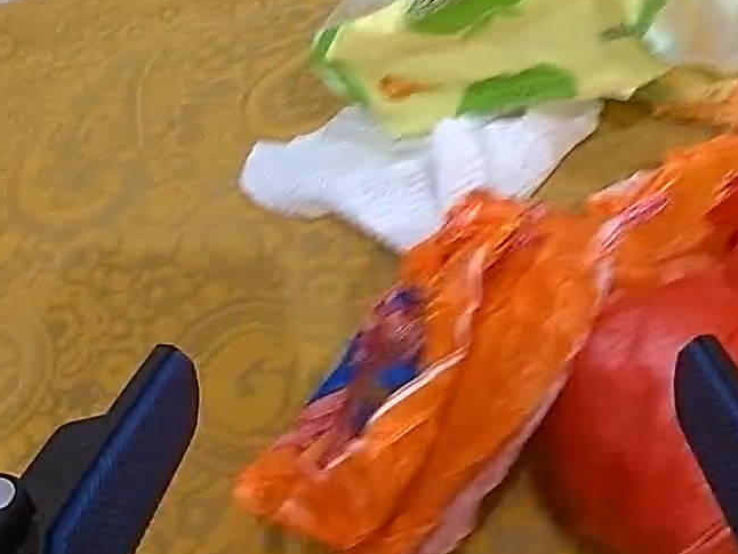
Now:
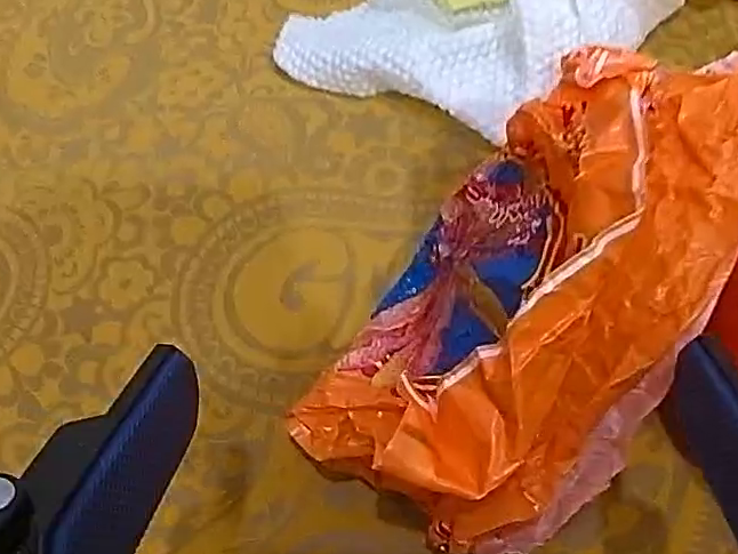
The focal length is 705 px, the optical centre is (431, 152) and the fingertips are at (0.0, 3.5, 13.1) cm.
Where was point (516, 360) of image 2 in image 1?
[372, 451]
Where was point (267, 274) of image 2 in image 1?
[228, 368]
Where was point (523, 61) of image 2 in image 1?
[438, 194]
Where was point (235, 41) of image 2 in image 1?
[211, 163]
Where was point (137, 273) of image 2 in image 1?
[126, 362]
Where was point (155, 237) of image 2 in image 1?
[141, 332]
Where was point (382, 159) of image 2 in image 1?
[323, 273]
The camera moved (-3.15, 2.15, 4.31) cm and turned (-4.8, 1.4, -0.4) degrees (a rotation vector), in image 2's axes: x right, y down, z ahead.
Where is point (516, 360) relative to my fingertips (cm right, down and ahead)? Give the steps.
Same point in image 1: (372, 451)
Lens distortion: significant, but it mostly cancels in the depth
Corrected for the turn = (372, 451) rotated by (4.8, -1.4, 0.4) degrees = (355, 384)
Disparity in x = 355 - 516 = -161 px
Pixels from centre = 355 - 431 = -76 px
Depth = (focal length · move right - pixels from centre · move ahead) / disparity = (705 · (-3.15) - (-76) · 4.31) / (-161) = (-2220.75 - (-327.56)) / (-161) = -1893.19 / (-161) = 11.8 cm
Right of the camera ≈ 1.5 cm
Down from the camera ≈ 3.6 cm
From the fingertips = (right, down, depth) - fingertips = (1.5, 3.6, 11.8) - (0.0, 3.5, 13.1) = (1.5, 0.1, -1.3) cm
Is that point where the fingertips would close? yes
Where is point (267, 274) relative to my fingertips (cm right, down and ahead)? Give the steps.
Same point in image 1: (228, 368)
Lens distortion: too large to triangulate
Estimated depth ≈ 19.5 cm
Right of the camera ≈ -4.7 cm
Down from the camera ≈ 3.5 cm
From the fingertips = (right, down, depth) - fingertips = (-4.7, 3.5, 19.5) - (0.0, 3.5, 13.1) = (-4.7, 0.0, 6.4) cm
Is that point where the fingertips would close? no
